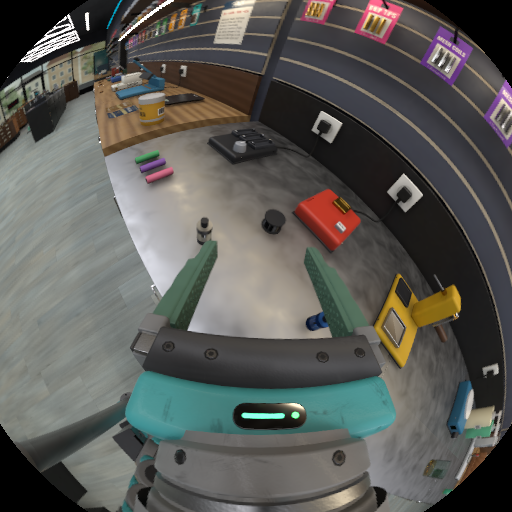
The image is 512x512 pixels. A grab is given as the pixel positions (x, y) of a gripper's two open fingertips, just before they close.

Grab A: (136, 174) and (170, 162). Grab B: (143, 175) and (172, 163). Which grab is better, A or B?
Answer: A

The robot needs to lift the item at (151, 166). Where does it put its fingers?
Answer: [[138, 173], [167, 162]]

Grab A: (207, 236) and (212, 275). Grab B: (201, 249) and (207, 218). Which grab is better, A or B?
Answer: B

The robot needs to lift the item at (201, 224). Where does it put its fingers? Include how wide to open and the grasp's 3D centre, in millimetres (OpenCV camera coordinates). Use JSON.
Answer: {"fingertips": [[190, 233], [218, 232]], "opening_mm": 46, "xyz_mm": [-83, -36, 287]}

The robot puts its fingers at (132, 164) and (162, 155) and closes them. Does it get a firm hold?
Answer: Yes

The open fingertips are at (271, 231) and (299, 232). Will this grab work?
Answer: No

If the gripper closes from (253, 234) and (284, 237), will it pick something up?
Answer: No

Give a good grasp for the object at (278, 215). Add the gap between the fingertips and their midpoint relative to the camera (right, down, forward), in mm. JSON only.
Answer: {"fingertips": [[257, 216], [286, 231]], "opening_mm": 63, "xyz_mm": [31, -62, 352]}

